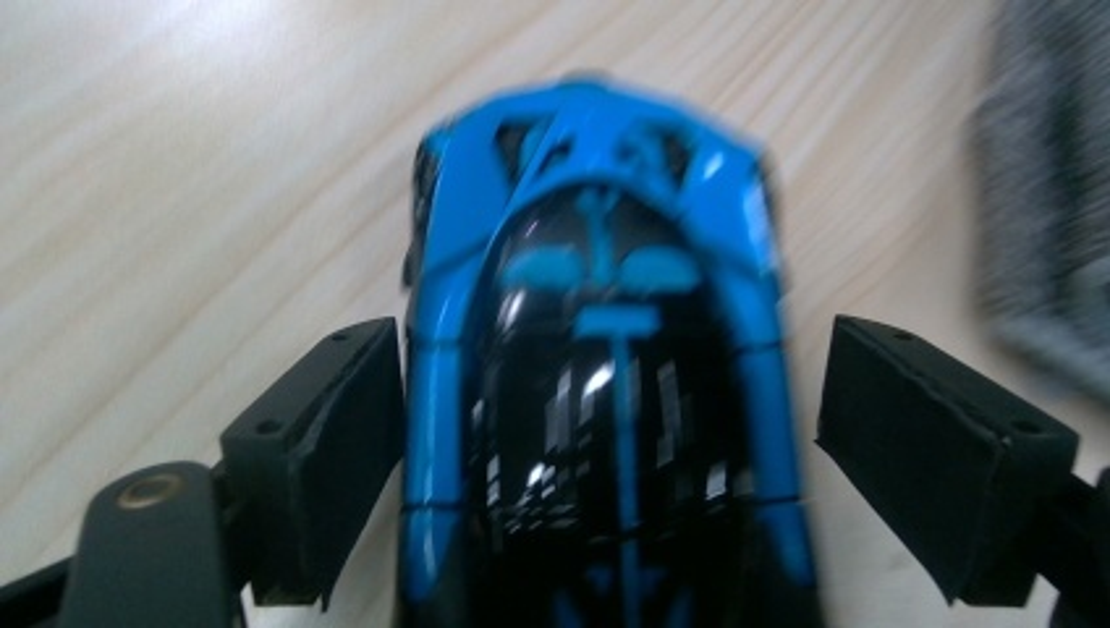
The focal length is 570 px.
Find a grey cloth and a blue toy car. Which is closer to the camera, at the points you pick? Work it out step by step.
Grey cloth: at (1043, 119), depth ≈ 13.7 cm
Blue toy car: at (603, 511), depth ≈ 7.4 cm
Compare the depths: 7.4 < 13.7
Closer to the camera: blue toy car
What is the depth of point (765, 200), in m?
0.092
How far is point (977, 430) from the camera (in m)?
0.062
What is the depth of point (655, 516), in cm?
7.5
